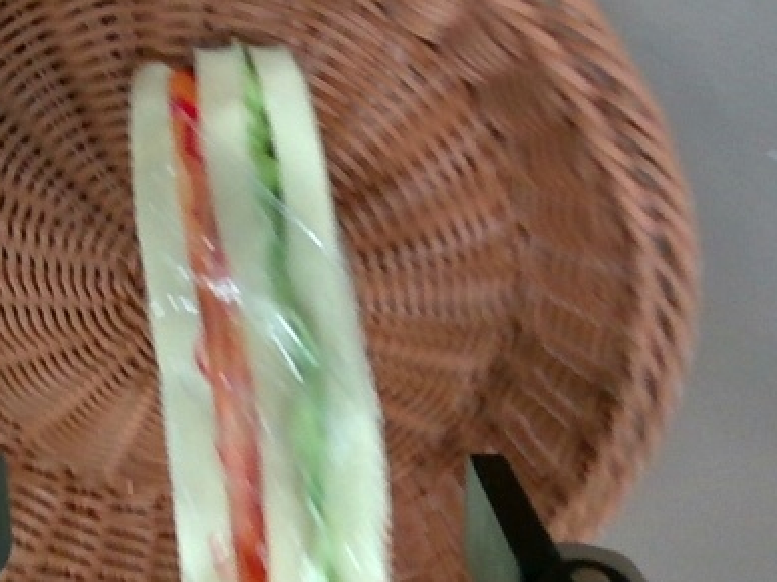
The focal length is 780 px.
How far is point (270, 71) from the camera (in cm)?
20.7
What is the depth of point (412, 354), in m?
0.273
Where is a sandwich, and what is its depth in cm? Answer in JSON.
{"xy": [270, 406], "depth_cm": 17.9}
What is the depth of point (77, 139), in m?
0.245
